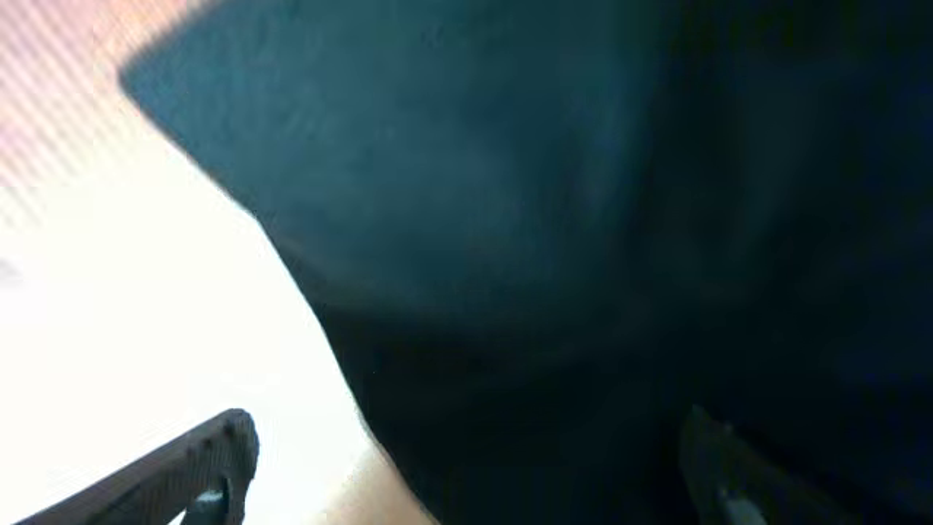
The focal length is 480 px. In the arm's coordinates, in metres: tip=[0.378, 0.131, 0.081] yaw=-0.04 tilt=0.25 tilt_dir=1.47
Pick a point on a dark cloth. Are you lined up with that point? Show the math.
Dark cloth: pixel (588, 194)
Where the gripper would land: (465, 304)
Gap right in the picture ~ 0.044 m
Gap up in the picture ~ 0.042 m
Picture right, in the arm's axes = (cos(yaw), sin(yaw)) = (cos(-0.04), sin(-0.04)) = (0.999, -0.040)
Picture up, in the arm's axes = (-sin(yaw), cos(yaw)) = (0.040, 0.999)
Move = gap right * picture right + gap up * picture up = 0.044 * (0.999, -0.040) + 0.042 * (0.040, 0.999) = (0.046, 0.040) m
New position = tip + move = (0.378, 0.131) + (0.046, 0.040) = (0.424, 0.171) m
Length of the move = sqrt(0.046**2 + 0.040**2) = 0.061 m
Lined up (within 0.02 m)? 0.061 >= 0.02, so no
